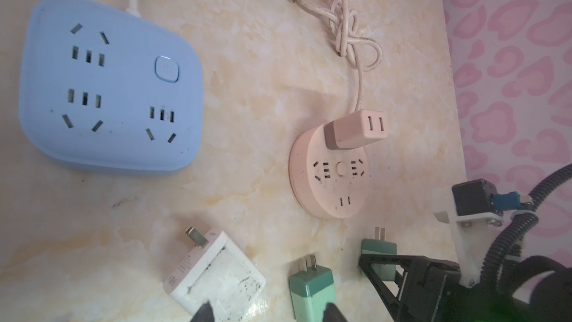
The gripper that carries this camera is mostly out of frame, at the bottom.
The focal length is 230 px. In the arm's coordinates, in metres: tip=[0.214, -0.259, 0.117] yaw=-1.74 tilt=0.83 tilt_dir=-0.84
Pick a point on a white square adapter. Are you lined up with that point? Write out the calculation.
White square adapter: at (215, 276)
Spot straight below the gripper: (205, 278)
Offset right in the picture ≈ 0.007 m
Offset up in the picture ≈ 0.001 m
Picture right, in the arm's axes = (cos(yaw), sin(yaw)) = (cos(-1.74), sin(-1.74)) = (-0.168, -0.986)
Picture up, in the arm's axes = (-sin(yaw), cos(yaw)) = (0.986, -0.168)
Move = offset right * picture right + offset up * picture up = 0.007 * (-0.168, -0.986) + 0.001 * (0.986, -0.168) = (0.000, -0.007) m
New position = tip + move = (0.214, -0.259) + (0.000, -0.007) = (0.214, -0.266) m
Distance to move = sqrt(0.000^2 + (-0.007)^2) = 0.007 m
Lined up (within 0.02 m)? 0.007 < 0.02, so yes
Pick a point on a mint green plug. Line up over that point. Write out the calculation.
Mint green plug: at (310, 283)
Spot straight below the gripper: (205, 278)
Offset right in the picture ≈ 0.102 m
Offset up in the picture ≈ -0.018 m
Picture right, in the arm's axes = (cos(yaw), sin(yaw)) = (cos(-1.74), sin(-1.74)) = (-0.168, -0.986)
Picture up, in the arm's axes = (-sin(yaw), cos(yaw)) = (0.986, -0.168)
Move = offset right * picture right + offset up * picture up = 0.102 * (-0.168, -0.986) + (-0.018) * (0.986, -0.168) = (-0.035, -0.098) m
New position = tip + move = (0.214, -0.259) + (-0.035, -0.098) = (0.179, -0.357) m
Distance to move = sqrt((-0.035)^2 + (-0.098)^2) = 0.104 m
Already lined up (within 0.02 m)? 0.104 >= 0.02, so no
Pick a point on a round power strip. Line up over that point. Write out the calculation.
Round power strip: at (328, 175)
Spot straight below the gripper: (205, 278)
Offset right in the picture ≈ 0.127 m
Offset up in the picture ≈ 0.081 m
Picture right, in the arm's axes = (cos(yaw), sin(yaw)) = (cos(-1.74), sin(-1.74)) = (-0.168, -0.986)
Picture up, in the arm's axes = (-sin(yaw), cos(yaw)) = (0.986, -0.168)
Move = offset right * picture right + offset up * picture up = 0.127 * (-0.168, -0.986) + 0.081 * (0.986, -0.168) = (0.059, -0.139) m
New position = tip + move = (0.214, -0.259) + (0.059, -0.139) = (0.273, -0.398) m
Distance to move = sqrt(0.059^2 + (-0.139)^2) = 0.151 m
Already lined up (within 0.02 m)? 0.151 >= 0.02, so no
